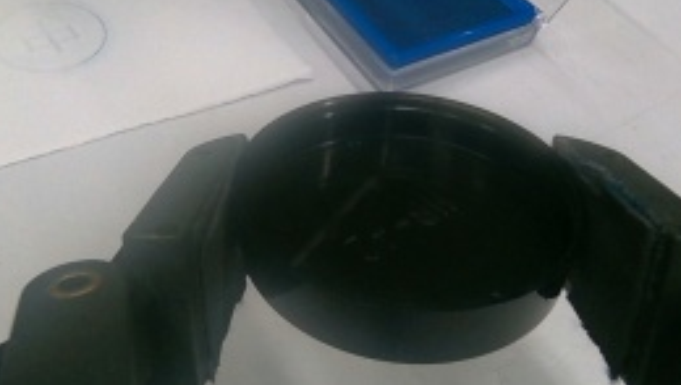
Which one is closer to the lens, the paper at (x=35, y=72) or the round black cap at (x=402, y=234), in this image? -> That's the round black cap.
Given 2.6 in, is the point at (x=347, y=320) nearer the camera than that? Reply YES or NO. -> NO
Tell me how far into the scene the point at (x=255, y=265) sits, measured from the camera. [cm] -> Looks like 8.9 cm.
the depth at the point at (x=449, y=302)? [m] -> 0.083 m, roughly.
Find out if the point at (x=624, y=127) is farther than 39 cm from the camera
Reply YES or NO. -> NO
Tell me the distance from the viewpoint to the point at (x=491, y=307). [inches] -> Roughly 3.2 in from the viewpoint.
